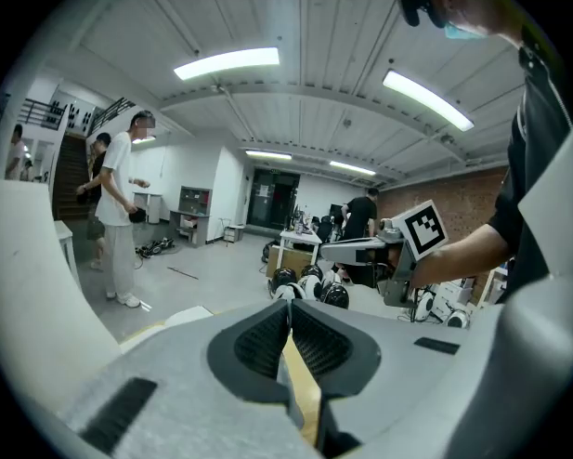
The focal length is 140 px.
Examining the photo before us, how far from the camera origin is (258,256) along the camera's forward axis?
10.444 ft

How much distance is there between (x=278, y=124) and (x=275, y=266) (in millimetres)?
2943

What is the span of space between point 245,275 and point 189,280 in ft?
2.837

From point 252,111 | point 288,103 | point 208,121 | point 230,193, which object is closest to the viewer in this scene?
point 288,103

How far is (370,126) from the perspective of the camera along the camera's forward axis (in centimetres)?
204.1

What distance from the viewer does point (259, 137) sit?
10.957 feet

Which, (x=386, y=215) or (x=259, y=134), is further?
(x=386, y=215)

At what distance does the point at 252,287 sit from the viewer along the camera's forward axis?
1.912 m

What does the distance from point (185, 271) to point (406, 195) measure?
5.517 meters

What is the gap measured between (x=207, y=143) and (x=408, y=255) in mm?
4196

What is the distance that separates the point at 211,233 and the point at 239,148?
257.9 centimetres

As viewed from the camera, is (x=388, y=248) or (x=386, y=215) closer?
(x=388, y=248)

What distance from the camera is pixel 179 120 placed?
90.25 inches

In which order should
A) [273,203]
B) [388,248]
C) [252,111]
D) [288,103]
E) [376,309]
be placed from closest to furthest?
[388,248]
[376,309]
[288,103]
[252,111]
[273,203]

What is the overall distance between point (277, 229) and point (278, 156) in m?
2.488

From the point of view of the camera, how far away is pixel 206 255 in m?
2.565

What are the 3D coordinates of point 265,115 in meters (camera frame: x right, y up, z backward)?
(-0.435, 2.314, -2.377)

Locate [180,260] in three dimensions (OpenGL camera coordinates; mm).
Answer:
(-1860, -544, -2094)

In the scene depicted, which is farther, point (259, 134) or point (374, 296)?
point (259, 134)

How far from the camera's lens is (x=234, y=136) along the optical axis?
3338 mm

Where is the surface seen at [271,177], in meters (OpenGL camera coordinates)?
(-0.540, 1.913, -4.906)

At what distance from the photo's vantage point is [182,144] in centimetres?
298.2

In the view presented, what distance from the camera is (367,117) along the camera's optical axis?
5.985 ft
